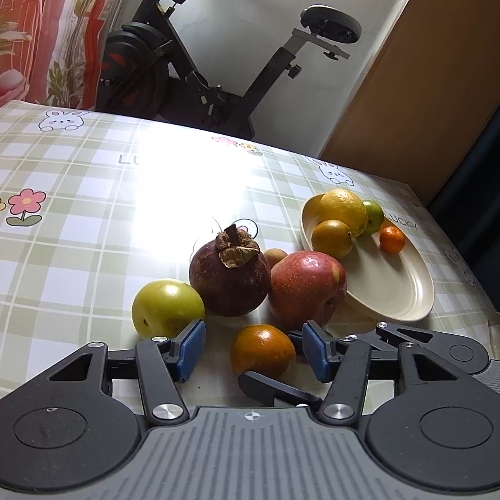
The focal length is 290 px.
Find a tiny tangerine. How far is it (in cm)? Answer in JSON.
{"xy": [392, 240], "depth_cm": 34.9}
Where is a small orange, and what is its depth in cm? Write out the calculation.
Position in the image: (263, 349)
Edges: (231, 347), (295, 354)
Apparent span = √((295 − 231)² + (354 − 347)²) = 64 px
Real span ≈ 4.1 cm
Distance from the camera = focal length × real span ÷ apparent span = 290 × 4.1 ÷ 64 = 18.6 cm
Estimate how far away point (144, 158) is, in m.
0.321
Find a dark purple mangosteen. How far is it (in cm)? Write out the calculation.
Position in the image: (230, 281)
Edges: (209, 242), (254, 309)
Apparent span = √((254 − 209)² + (309 − 242)²) = 81 px
Real span ≈ 5.7 cm
Distance from the camera = focal length × real span ÷ apparent span = 290 × 5.7 ÷ 81 = 20.4 cm
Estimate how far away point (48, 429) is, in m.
0.046
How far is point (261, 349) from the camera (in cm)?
17.0
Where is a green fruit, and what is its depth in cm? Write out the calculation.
Position in the image: (374, 217)
Edges: (371, 235), (374, 201)
Apparent span = √((374 − 371)² + (235 − 201)²) = 34 px
Real span ≈ 4.3 cm
Distance from the camera = focal length × real span ÷ apparent span = 290 × 4.3 ÷ 34 = 36.7 cm
